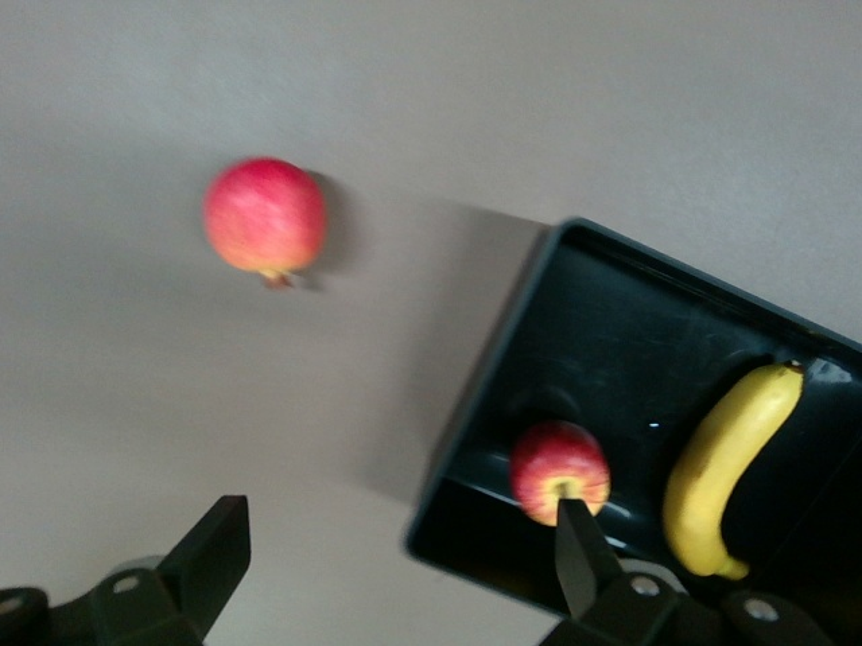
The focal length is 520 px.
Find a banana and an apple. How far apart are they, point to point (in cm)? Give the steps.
Banana: at (752, 411), depth ≈ 36.8 cm
Apple: at (558, 463), depth ≈ 35.5 cm
Difference in the image plane ≈ 14.5 cm
Depth difference = 36.8 − 35.5 = 1.3 cm
Distance = √(difference in the image plane² + depth difference²) = √(14.5² + 1.3²) = 14.6 cm
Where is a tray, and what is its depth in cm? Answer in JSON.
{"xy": [621, 342], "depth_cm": 39.7}
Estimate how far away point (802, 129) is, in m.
0.35
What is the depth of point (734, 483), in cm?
38.2
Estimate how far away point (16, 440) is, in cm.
45.6
